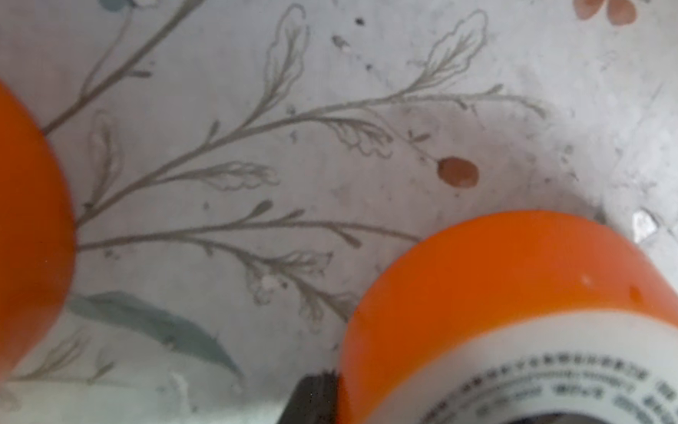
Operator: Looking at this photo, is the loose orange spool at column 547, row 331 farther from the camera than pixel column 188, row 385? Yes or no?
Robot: No
